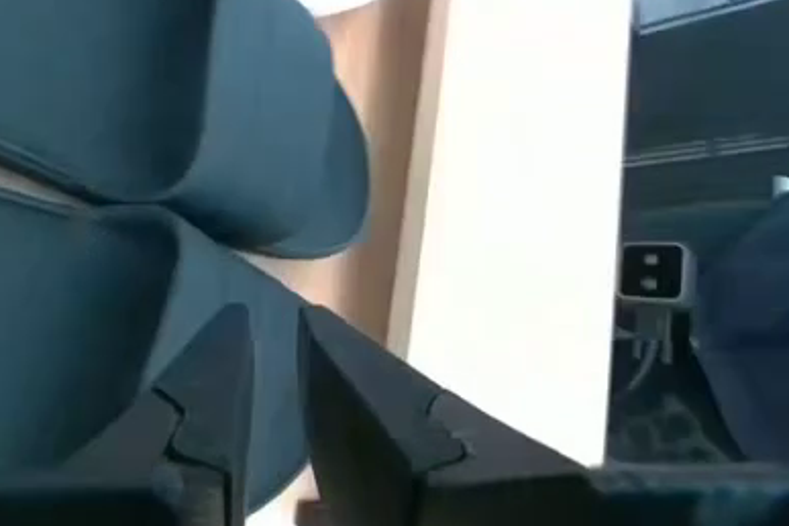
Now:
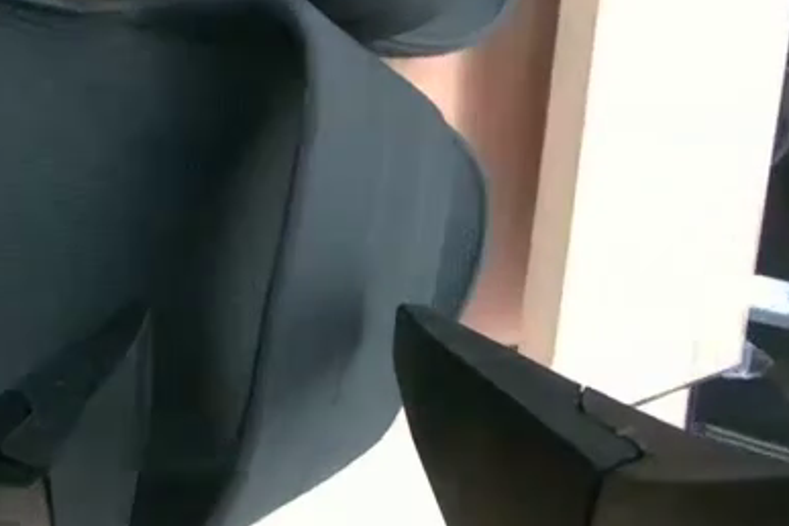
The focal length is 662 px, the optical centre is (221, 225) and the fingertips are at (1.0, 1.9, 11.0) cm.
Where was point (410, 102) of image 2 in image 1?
[258, 285]
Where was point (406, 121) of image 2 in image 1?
[254, 296]
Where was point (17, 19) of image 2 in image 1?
[30, 216]
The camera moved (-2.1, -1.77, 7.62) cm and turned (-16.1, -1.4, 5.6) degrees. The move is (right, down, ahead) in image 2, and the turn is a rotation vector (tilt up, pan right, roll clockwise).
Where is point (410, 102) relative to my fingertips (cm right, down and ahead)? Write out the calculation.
Same point in image 1: (258, 285)
Lens distortion: small
Without the rotation = (258, 285) rotated by (16.1, 1.4, -5.6) degrees = (272, 93)
Disparity in x = 272 - 410 = -138 px
Pixels from centre = 272 - 221 = 51 px
Depth = (focal length × move right - pixels from centre × move ahead) / disparity = (662 × (-2.1) - 51 × 7.62) / (-138) = (-1390.2 - 388.62) / (-138) = -1778.82 / (-138) = 12.9 cm
Right of the camera = (x - centre x) × depth / focal length = (410 - 221) × 12.9 / 662 = 3.7 cm
Down from the camera = (y - centre y) × depth / focal length = (102 - 225) × 12.9 / 662 = -2.4 cm
From the fingertips = (right, down, depth) - fingertips = (3.7, -2.4, 12.9) - (1.0, 1.9, 11.0) = (2.7, -4.3, 1.9) cm
Between the fingers? no
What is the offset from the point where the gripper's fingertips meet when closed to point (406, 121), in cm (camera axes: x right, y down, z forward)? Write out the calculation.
Same point in image 1: (254, 296)
Lens distortion: small
Without the rotation = (254, 296) rotated by (16.1, 1.4, -5.6) degrees = (268, 104)
Disparity in x = 268 - 406 = -138 px
Pixels from centre = 268 - 221 = 47 px
Depth = (focal length × move right - pixels from centre × move ahead) / disparity = (662 × (-2.1) - 47 × 7.62) / (-138) = (-1390.2 - 358.14) / (-138) = -1748.34 / (-138) = 12.7 cm
Right of the camera = (x - centre x) × depth / focal length = (406 - 221) × 12.7 / 662 = 3.5 cm
Down from the camera = (y - centre y) × depth / focal length = (121 - 225) × 12.7 / 662 = -2.0 cm
From the fingertips = (right, down, depth) - fingertips = (3.5, -2.0, 12.7) - (1.0, 1.9, 11.0) = (2.5, -3.9, 1.7) cm
Between the fingers? no
